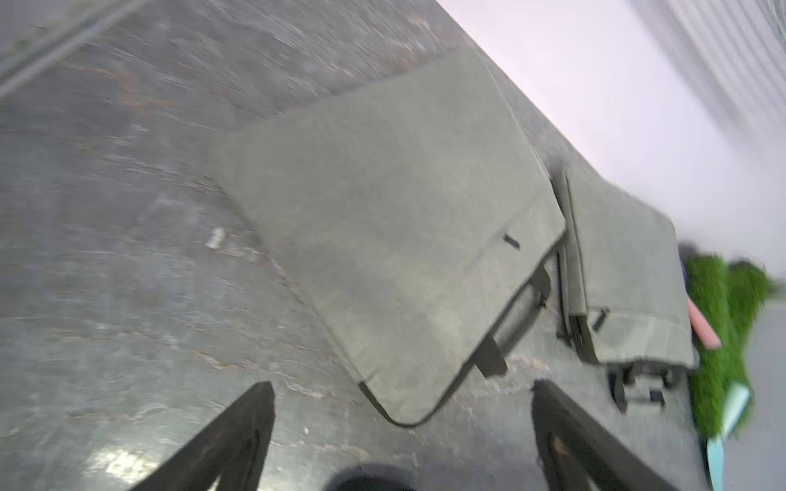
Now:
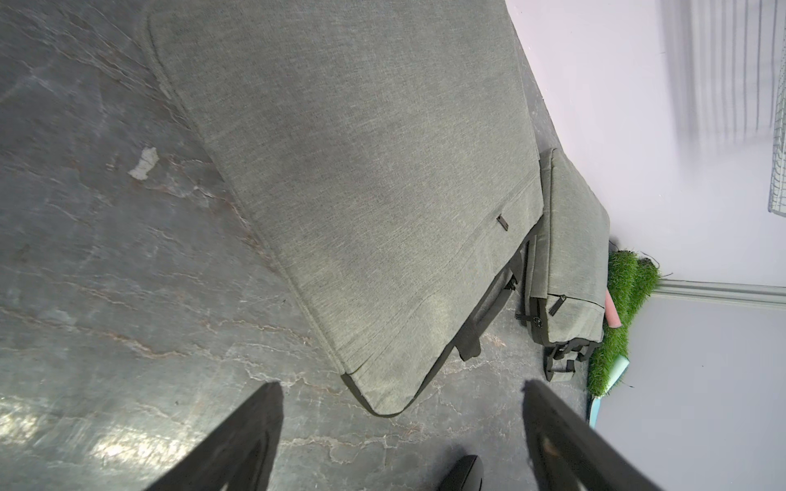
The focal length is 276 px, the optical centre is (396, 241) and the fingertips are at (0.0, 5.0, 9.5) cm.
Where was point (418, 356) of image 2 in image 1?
[432, 370]
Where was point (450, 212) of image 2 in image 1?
[446, 239]
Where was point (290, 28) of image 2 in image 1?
[298, 133]
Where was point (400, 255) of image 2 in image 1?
[399, 278]
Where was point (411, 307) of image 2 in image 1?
[416, 323]
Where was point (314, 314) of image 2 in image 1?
[330, 331]
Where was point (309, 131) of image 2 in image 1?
[315, 196]
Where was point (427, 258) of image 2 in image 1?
[427, 280]
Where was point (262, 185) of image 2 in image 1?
[285, 238]
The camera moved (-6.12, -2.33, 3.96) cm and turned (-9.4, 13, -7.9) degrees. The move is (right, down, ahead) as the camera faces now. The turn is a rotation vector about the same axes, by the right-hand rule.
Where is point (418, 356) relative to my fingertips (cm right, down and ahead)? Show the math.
In image 1: (432, 370)
Lens distortion: small
Without the rotation = (432, 370) rotated by (9.4, -13, 7.9) degrees = (355, 318)
Disparity in x = 355 - 418 = -63 px
Pixels from centre = 355 - 396 = -41 px
Depth = (focal length × move right - pixels from centre × move ahead) / disparity = (276 × (-6.12) - (-41) × 3.96) / (-63) = (-1689.12 - (-162.36)) / (-63) = -1526.76 / (-63) = 24.2 cm
Right of the camera ≈ 1.9 cm
Down from the camera ≈ 9.5 cm
From the fingertips = (right, down, depth) - fingertips = (1.9, 9.5, 24.2) - (0.0, 5.0, 9.5) = (1.9, 4.5, 14.7) cm
Would closing now pinch that exact spot? no
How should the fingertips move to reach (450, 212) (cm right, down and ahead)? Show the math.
In image 1: (446, 239)
Lens distortion: small
Without the rotation = (446, 239) rotated by (9.4, -13, 7.9) degrees = (386, 196)
Disparity in x = 386 - 450 = -64 px
Pixels from centre = 386 - 396 = -10 px
Depth = (focal length × move right - pixels from centre × move ahead) / disparity = (276 × (-6.12) - (-10) × 3.96) / (-64) = (-1689.12 - (-39.6)) / (-64) = -1649.52 / (-64) = 25.8 cm
Right of the camera = (x - centre x) × depth / focal length = (450 - 396) × 25.8 / 276 = 5.0 cm
Down from the camera = (y - centre y) × depth / focal length = (212 - 241) × 25.8 / 276 = -2.7 cm
From the fingertips = (right, down, depth) - fingertips = (5.0, -2.7, 25.8) - (0.0, 5.0, 9.5) = (5.0, -7.7, 16.3) cm
Would closing now pinch that exact spot? no
